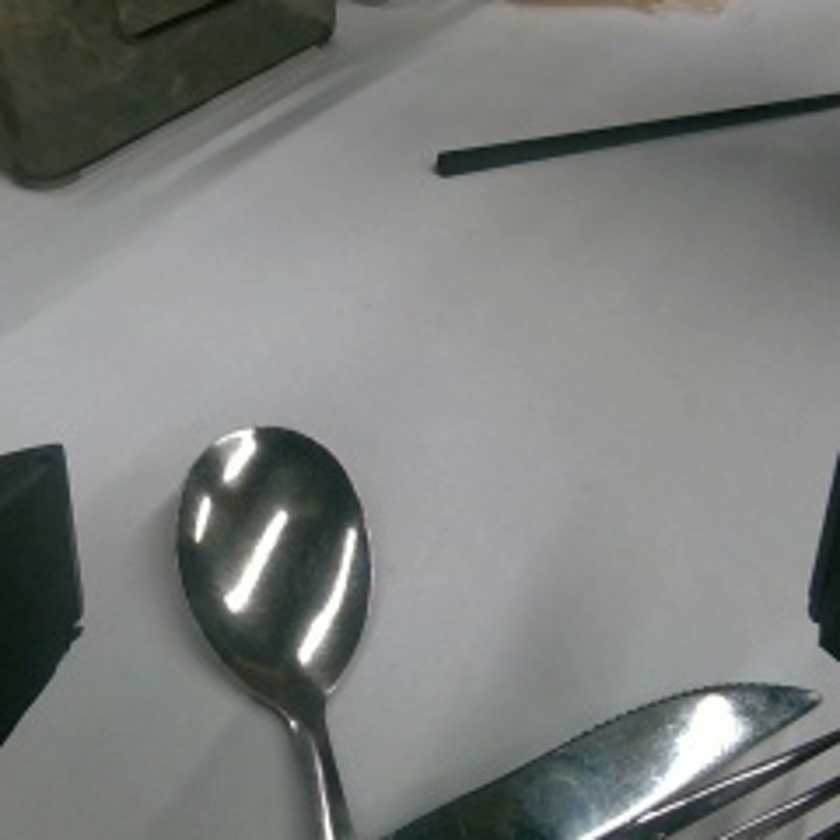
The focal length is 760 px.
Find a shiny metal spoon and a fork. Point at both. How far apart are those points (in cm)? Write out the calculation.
Shiny metal spoon: pixel (274, 540), depth ~ 13.9 cm
Fork: pixel (698, 803), depth ~ 12.4 cm
Difference in the image plane ~ 8.3 cm
Depth difference = 13.9 - 12.4 = 1.5 cm
Straight-line distance = sqrt(difference in the image plane**2 + depth difference**2) = sqrt(8.3**2 + 1.5**2) = 8.4 cm
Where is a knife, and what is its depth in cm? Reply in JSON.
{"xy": [607, 775], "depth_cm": 12.5}
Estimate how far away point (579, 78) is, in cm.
30.6
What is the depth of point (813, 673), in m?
0.147
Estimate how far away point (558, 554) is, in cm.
15.7
